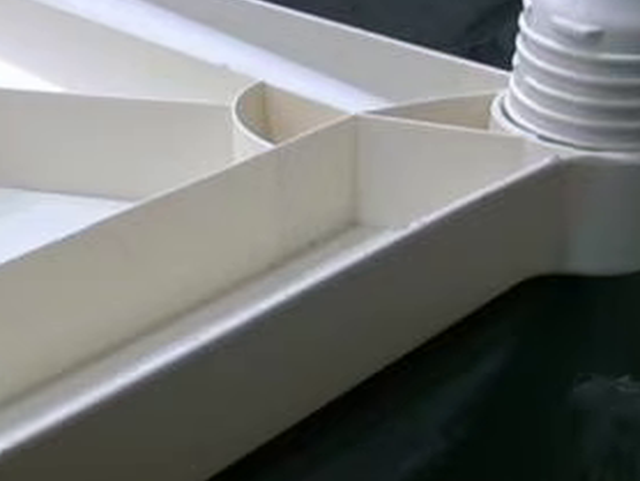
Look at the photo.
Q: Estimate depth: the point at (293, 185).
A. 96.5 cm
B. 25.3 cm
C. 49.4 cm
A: B.
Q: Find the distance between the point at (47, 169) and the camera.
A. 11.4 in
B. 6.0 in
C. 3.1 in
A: A.
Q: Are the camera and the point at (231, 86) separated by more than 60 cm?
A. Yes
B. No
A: B.
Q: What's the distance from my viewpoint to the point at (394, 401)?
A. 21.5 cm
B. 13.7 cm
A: A.
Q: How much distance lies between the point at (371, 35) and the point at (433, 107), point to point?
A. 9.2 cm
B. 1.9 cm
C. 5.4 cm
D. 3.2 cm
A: C.
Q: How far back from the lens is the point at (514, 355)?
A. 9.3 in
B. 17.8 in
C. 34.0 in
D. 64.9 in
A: A.
